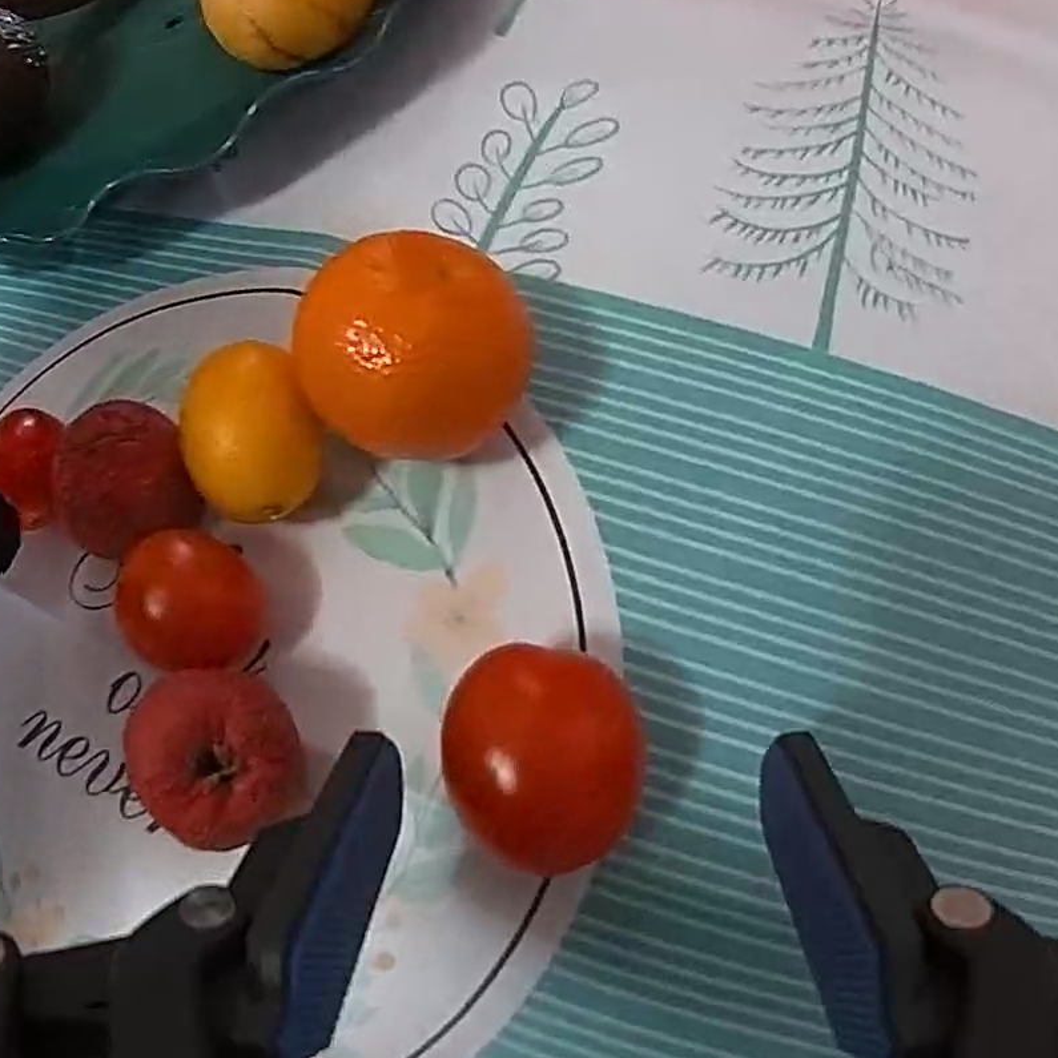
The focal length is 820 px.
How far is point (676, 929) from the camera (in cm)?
13.0
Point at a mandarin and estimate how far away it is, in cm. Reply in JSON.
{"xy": [411, 344], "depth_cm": 13.2}
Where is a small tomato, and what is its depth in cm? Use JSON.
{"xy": [23, 451], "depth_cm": 15.2}
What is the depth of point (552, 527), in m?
0.157
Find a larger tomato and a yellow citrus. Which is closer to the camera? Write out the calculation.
Larger tomato: pixel (540, 757), depth ≈ 11.7 cm
Yellow citrus: pixel (249, 430), depth ≈ 14.0 cm
Comparison: 11.7 < 14.0
Answer: larger tomato
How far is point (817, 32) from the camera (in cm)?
20.1
